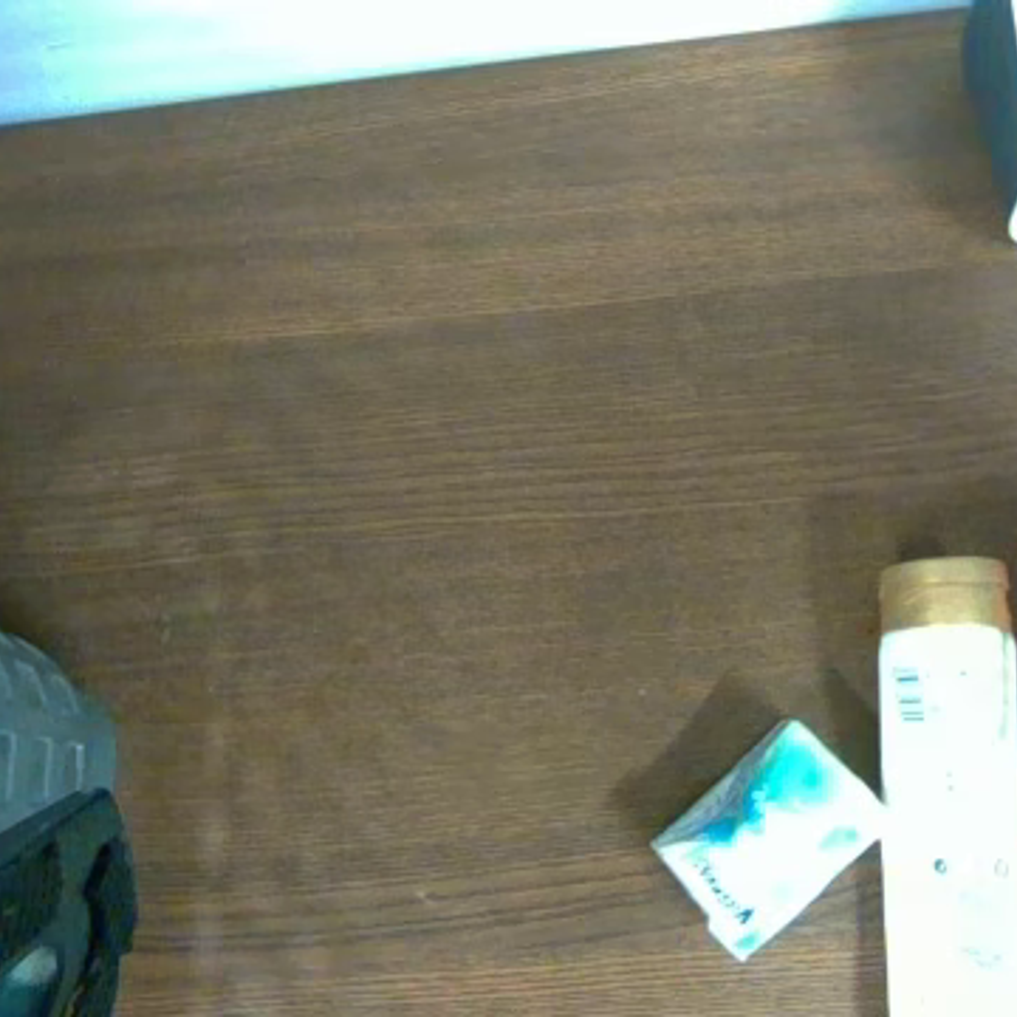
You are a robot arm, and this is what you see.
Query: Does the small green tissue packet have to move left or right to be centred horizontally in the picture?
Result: left
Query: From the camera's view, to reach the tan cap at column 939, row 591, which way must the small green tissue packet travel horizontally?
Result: right
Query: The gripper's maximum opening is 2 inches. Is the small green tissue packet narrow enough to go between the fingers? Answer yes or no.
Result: no
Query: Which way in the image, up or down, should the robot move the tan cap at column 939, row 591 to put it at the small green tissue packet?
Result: down
